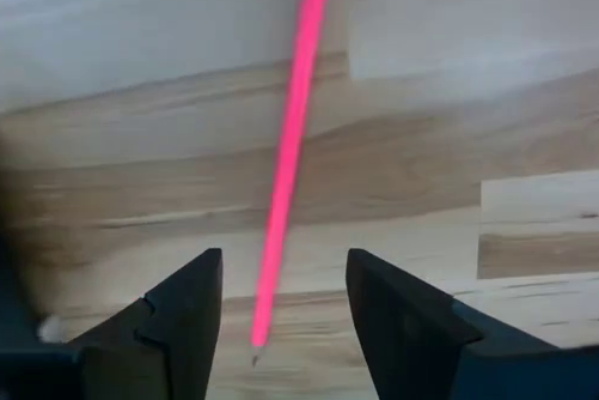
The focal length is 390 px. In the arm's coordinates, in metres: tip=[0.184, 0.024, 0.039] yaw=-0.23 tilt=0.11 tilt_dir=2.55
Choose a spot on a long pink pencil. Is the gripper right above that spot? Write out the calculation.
Long pink pencil: pixel (305, 42)
Going straight down, the gripper lands at: (294, 204)
Gap right in the image ≈ 0.002 m
Gap up in the image ≈ 0.064 m
Image right, in the arm's axes = (cos(yaw), sin(yaw)) = (cos(-0.23), sin(-0.23)) = (0.974, -0.228)
Image up, in the arm's axes = (-sin(yaw), cos(yaw)) = (0.228, 0.974)
Move = gap right × image right + gap up × image up = 0.002 × (0.974, -0.228) + 0.064 × (0.228, 0.974) = (0.017, 0.062) m
Goal = tip + move = (0.184, 0.024) + (0.017, 0.062) = (0.201, 0.086) m
Distance to move = √(0.017² + 0.062²) = 0.064 m
Lined up (within 0.02 m)? 0.064 ≥ 0.02, so no
